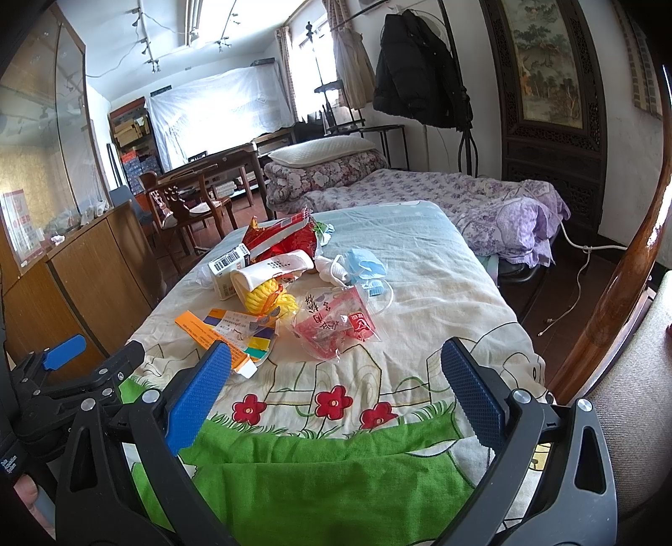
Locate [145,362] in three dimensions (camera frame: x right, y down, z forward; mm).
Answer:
(-225, 110, 228)

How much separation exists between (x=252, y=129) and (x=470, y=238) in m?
3.479

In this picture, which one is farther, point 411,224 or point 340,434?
point 411,224

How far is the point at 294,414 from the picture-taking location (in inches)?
6.75

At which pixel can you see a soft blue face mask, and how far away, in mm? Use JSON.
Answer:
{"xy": [363, 264], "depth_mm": 285}

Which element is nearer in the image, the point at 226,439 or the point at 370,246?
the point at 226,439

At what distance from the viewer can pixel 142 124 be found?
244.2 centimetres

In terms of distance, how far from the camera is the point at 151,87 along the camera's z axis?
2.233 meters

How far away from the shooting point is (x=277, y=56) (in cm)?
276.4

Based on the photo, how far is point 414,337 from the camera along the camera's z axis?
216mm

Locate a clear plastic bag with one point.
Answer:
[336, 331]

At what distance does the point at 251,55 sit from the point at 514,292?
4288 millimetres

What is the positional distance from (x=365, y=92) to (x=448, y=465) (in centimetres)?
214.1

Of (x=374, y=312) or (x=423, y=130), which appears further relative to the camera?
(x=423, y=130)

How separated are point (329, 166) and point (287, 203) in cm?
35.5

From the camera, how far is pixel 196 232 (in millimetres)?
2501

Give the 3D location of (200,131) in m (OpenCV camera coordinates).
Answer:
(-1.857, -1.860, 2.785)

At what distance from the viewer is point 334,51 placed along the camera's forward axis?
1.594 metres

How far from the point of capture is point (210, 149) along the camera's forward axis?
2943 millimetres
